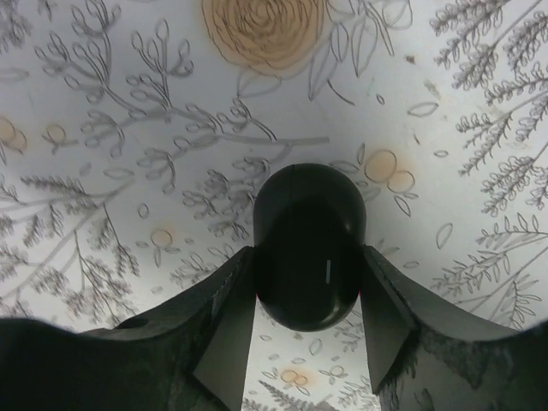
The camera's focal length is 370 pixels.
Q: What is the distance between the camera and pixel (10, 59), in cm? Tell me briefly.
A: Pixel (10, 59) lies at roughly 13.6 cm from the camera.
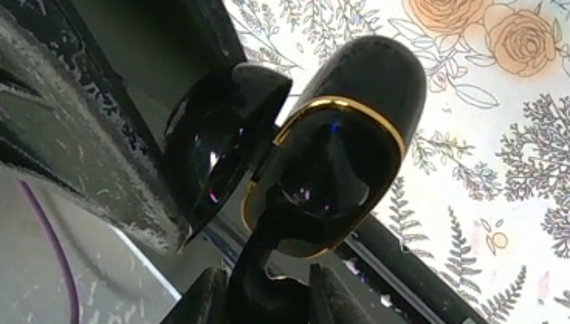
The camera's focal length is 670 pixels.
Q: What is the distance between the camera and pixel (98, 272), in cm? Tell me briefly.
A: Pixel (98, 272) lies at roughly 51.1 cm from the camera.
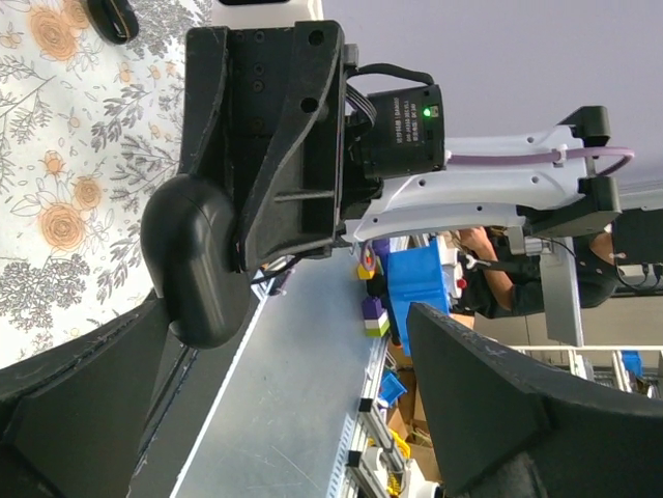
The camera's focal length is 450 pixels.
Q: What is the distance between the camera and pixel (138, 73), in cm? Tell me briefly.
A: Pixel (138, 73) lies at roughly 46.0 cm from the camera.
